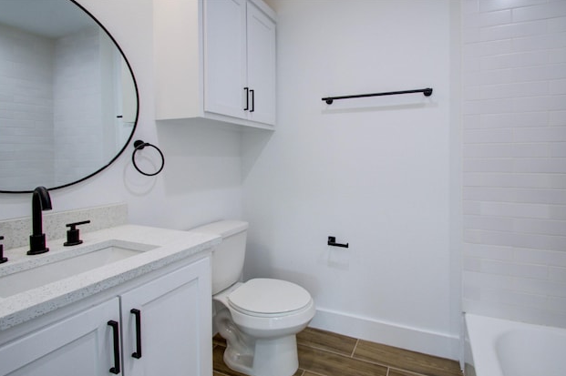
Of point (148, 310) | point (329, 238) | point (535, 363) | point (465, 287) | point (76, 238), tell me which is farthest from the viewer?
point (329, 238)

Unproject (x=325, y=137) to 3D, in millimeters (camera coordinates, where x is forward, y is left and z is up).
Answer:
(2178, -291, 346)

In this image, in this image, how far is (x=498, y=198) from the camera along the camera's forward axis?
5.49 ft

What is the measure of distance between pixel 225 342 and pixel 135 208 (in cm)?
110

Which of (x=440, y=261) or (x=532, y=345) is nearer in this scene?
(x=532, y=345)

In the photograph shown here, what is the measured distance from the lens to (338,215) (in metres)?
2.17

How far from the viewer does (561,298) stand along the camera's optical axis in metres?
1.59

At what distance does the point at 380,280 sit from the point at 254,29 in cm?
178

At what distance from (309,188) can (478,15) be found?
4.45 feet

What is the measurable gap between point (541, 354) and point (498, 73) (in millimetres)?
1392

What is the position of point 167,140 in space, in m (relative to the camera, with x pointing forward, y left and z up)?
(1.76, 0.63, 0.26)

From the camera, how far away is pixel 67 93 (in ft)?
4.25

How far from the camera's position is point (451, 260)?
1.89m

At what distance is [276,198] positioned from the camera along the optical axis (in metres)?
2.37

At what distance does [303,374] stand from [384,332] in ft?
2.05

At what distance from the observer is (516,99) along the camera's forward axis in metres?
1.62

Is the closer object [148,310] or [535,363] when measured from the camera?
[148,310]

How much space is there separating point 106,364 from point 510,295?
1.86 m

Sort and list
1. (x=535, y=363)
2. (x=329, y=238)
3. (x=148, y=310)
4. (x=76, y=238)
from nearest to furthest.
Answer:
(x=148, y=310) → (x=76, y=238) → (x=535, y=363) → (x=329, y=238)

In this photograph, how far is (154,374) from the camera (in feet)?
3.38

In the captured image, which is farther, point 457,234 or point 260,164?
point 260,164

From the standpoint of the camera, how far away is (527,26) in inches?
62.5

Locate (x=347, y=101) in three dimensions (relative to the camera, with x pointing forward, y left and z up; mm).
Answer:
(2093, -422, 563)
